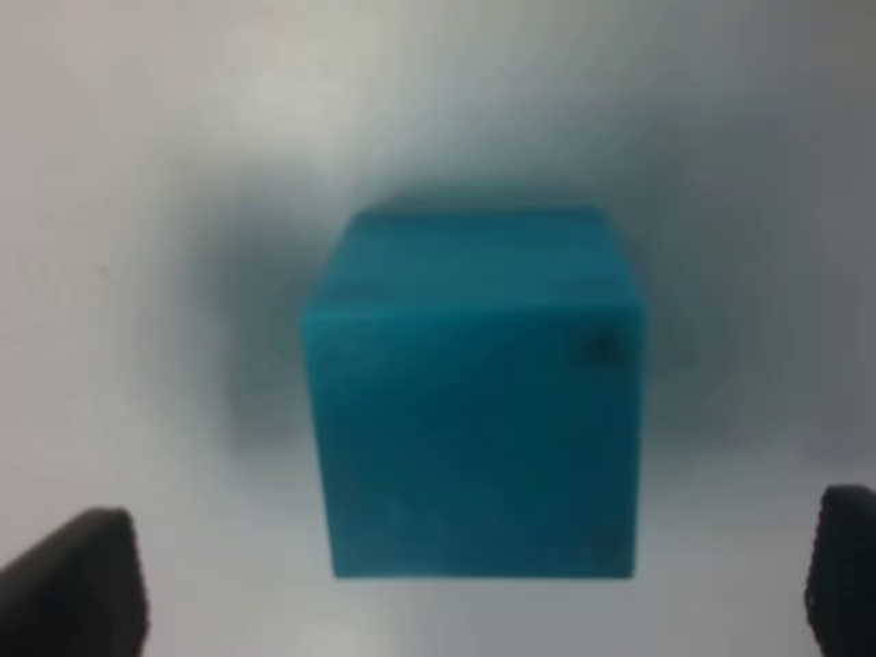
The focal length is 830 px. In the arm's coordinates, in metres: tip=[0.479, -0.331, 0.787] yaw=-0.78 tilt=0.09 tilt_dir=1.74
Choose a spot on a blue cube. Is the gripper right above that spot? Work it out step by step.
Blue cube: at (472, 397)
Where the gripper would land: (458, 536)
Error right in the picture: about 0.002 m
Error up in the picture: about 0.028 m
Picture right, in the arm's axes = (cos(yaw), sin(yaw)) = (cos(-0.78), sin(-0.78)) = (0.711, -0.703)
Picture up, in the arm's axes = (-sin(yaw), cos(yaw)) = (0.703, 0.711)
Move = error right * picture right + error up * picture up = 0.002 * (0.711, -0.703) + 0.028 * (0.703, 0.711) = (0.021, 0.019) m
New position = tip + move = (0.479, -0.331) + (0.021, 0.019) = (0.500, -0.312) m
Distance to move = sqrt(0.021^2 + 0.019^2) = 0.028 m
Lined up (within 0.02 m)? 0.028 >= 0.02, so no
